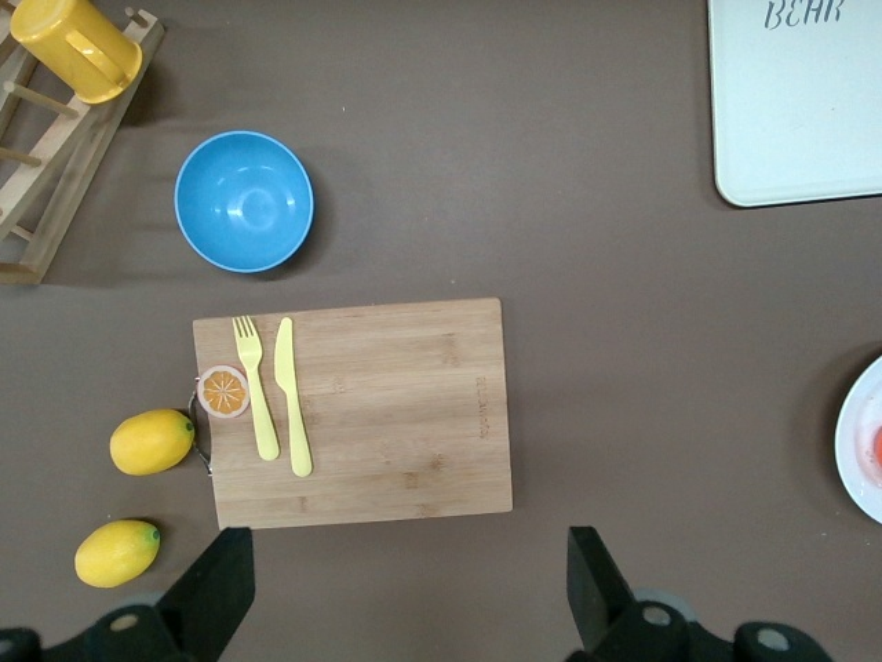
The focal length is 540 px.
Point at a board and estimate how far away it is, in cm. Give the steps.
Location: (398, 414)
Opposite edges: (199, 425), (507, 405)
Span in pixels = √((507 - 199)² + (425 - 405)²) = 309 px
Physical span ≈ 34.0 cm
Depth = focal length · physical span / span in pixels = 540 · 34.0 / 309 = 59.4 cm
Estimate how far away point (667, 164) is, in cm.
56.3
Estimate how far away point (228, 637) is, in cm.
13.2
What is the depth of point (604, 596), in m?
0.12
